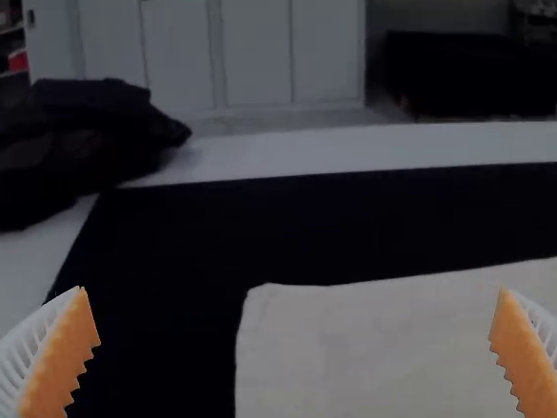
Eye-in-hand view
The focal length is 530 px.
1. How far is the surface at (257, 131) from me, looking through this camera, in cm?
323.9 centimeters
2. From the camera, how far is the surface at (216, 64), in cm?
334.4 centimeters
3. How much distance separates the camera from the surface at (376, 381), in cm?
44.1 centimeters
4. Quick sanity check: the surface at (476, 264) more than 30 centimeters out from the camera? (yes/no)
yes
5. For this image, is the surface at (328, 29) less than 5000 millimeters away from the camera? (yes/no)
yes
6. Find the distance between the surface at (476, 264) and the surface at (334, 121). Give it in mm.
2797 millimeters
